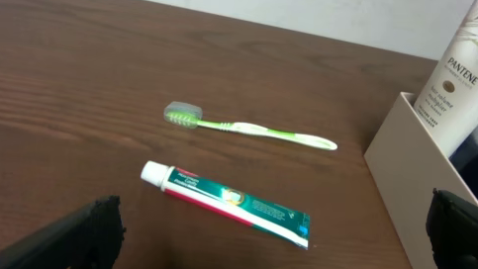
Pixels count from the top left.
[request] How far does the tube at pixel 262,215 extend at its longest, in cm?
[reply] roughly 14.4 cm
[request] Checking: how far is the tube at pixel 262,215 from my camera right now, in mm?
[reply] roughly 258 mm
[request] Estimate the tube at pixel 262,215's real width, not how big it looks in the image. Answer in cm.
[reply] roughly 2.0 cm
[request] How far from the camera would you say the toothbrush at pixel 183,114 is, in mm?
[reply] roughly 332 mm
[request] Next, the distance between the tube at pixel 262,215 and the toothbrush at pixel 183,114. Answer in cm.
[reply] roughly 13.5 cm
